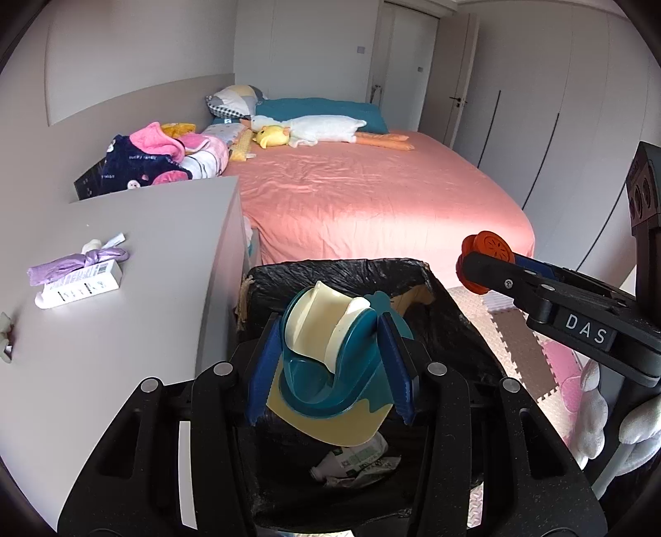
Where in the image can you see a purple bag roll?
(79, 260)

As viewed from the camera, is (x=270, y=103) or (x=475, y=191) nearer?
(x=475, y=191)

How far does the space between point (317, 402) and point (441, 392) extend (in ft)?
0.213

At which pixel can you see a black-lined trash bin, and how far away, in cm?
(331,271), 42.3 cm

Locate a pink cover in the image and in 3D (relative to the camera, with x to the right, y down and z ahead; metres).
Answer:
(372, 194), at (0.170, -0.291, 1.046)

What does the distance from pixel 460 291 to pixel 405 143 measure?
3.343 ft

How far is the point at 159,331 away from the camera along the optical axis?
203mm

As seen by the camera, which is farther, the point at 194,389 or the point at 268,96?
the point at 268,96

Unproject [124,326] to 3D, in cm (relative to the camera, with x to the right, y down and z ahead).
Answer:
(-21.8, 6.6, 19.7)

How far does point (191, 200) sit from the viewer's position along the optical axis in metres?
0.378

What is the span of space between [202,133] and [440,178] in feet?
4.842

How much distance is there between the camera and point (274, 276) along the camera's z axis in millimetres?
405

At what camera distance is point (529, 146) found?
1490mm

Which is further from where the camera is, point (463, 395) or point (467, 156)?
point (467, 156)

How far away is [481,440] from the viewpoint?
5.7cm

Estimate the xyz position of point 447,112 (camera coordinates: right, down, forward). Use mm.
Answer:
(1276, -1670, 2254)

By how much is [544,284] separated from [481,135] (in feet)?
9.000

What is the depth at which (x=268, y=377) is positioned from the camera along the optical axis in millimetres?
87

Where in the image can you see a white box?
[79, 285]

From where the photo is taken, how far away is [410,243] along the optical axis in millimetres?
1010

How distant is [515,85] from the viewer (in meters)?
1.404
